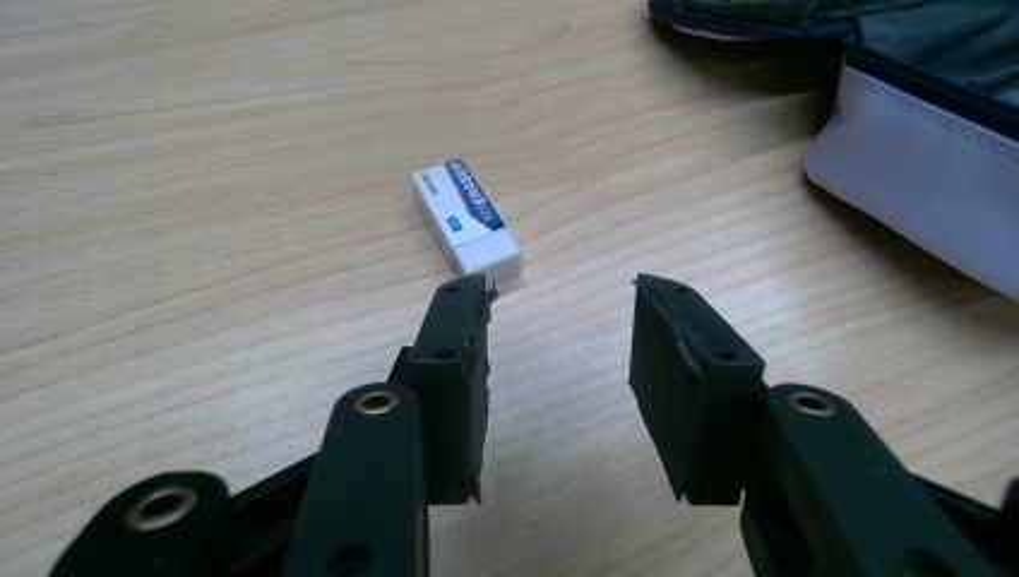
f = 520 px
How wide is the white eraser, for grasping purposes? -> ~1.8 cm
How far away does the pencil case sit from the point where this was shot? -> ~13.8 cm
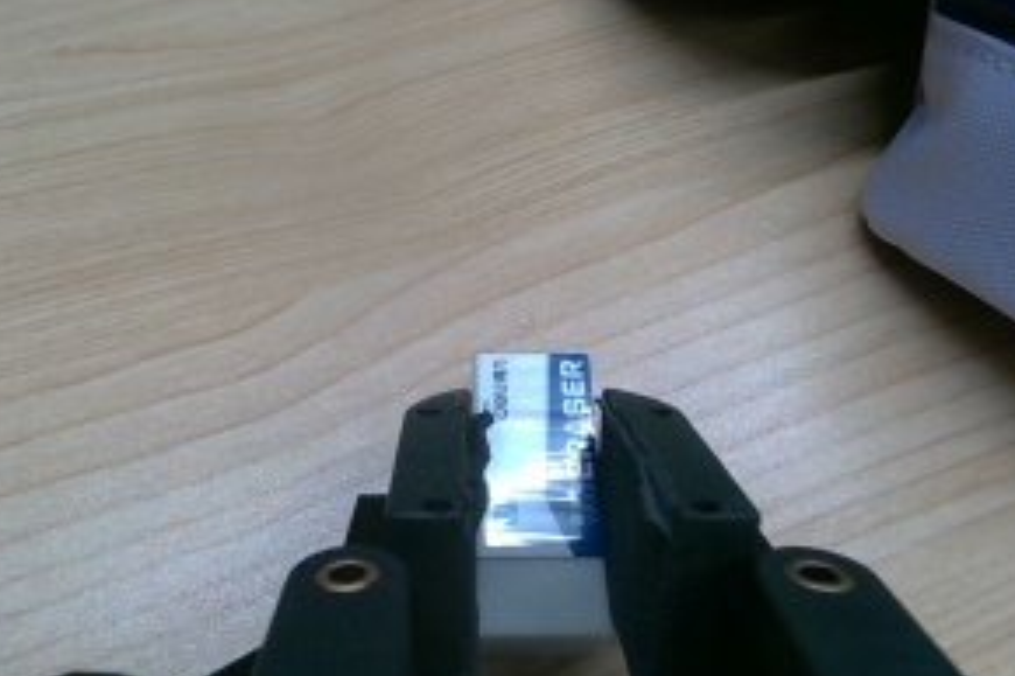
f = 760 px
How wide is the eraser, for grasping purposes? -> ~1.3 cm
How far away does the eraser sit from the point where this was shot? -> ~9.0 cm
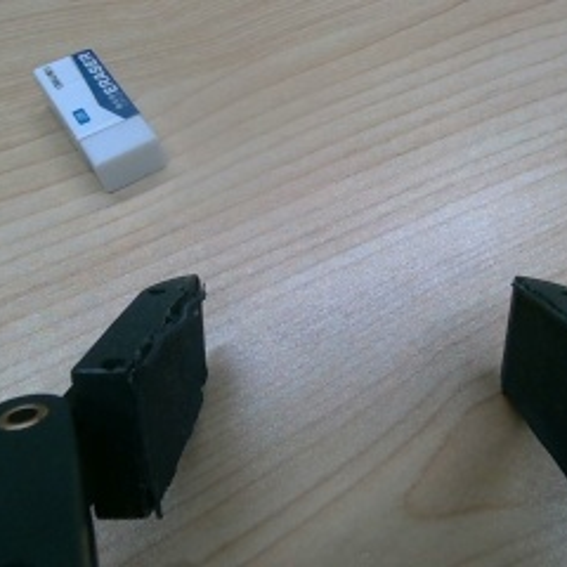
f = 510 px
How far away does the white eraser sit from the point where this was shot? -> ~12.6 cm
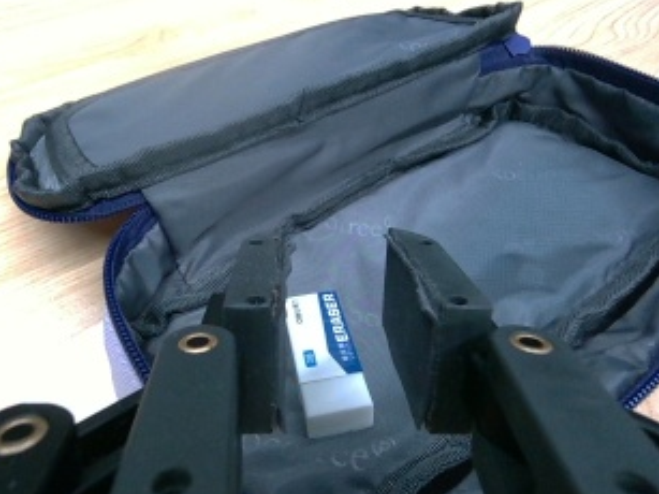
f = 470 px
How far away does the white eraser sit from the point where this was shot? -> ~12.4 cm
